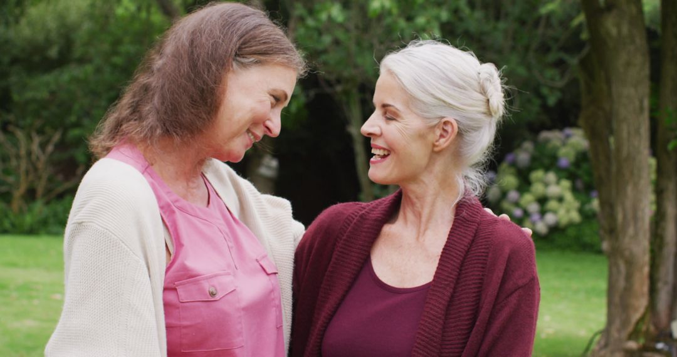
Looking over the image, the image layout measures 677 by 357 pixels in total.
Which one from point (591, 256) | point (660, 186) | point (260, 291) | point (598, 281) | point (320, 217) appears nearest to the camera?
point (260, 291)

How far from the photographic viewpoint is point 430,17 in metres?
9.34

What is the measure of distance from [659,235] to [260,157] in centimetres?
874

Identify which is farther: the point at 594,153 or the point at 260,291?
the point at 594,153

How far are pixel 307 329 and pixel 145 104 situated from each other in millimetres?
926

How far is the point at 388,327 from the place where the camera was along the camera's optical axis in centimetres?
239

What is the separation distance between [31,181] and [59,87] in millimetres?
1858

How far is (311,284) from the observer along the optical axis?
2.57m

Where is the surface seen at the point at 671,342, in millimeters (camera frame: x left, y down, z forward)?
(-2292, 1128, 5516)

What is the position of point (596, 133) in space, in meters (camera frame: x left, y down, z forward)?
(-1.84, -0.32, 5.73)

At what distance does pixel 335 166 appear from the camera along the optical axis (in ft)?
49.4

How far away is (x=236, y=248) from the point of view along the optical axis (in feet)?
7.33

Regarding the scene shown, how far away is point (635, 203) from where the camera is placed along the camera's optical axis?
5312mm

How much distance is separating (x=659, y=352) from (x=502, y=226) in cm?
372

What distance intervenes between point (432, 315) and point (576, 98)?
1225 centimetres

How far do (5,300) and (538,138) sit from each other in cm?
1002

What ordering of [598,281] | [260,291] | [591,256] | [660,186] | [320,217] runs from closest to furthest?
[260,291]
[320,217]
[660,186]
[598,281]
[591,256]

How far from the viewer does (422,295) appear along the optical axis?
7.85 feet

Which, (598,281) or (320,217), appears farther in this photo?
(598,281)

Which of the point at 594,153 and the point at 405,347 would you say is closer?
the point at 405,347

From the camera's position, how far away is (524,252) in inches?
91.0

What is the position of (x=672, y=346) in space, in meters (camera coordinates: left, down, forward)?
(-2.30, 1.15, 5.52)

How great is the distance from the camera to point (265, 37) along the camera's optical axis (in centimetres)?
212
